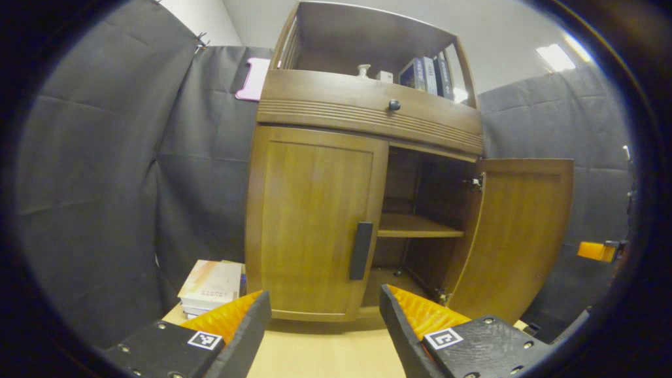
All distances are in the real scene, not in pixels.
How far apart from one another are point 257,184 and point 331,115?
184 mm

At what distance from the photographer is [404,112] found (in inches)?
14.58

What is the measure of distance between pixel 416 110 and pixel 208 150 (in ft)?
2.360

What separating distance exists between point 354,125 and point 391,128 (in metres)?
0.072

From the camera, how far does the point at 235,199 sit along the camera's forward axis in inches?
28.31

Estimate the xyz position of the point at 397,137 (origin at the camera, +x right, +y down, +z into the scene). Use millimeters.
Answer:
(118, -110, 374)

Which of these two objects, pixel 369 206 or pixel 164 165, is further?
pixel 164 165

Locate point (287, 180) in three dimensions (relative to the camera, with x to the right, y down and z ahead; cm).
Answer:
(-8.0, -1.7, 34.1)

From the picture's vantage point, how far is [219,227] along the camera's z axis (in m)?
0.705

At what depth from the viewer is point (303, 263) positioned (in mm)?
358

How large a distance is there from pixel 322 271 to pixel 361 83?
41.4cm

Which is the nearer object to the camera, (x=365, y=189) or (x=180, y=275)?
(x=365, y=189)

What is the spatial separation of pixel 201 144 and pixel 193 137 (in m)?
0.056

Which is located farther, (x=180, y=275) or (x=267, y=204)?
(x=180, y=275)

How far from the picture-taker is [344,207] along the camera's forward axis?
37.0cm

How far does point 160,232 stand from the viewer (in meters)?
0.619

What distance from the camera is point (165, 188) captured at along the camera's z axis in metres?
0.627

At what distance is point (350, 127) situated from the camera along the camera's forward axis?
0.351 m

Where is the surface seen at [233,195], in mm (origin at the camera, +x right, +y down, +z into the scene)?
(-386, 28, 717)

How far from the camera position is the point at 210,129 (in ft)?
2.242

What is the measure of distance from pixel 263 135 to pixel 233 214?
52.4 centimetres
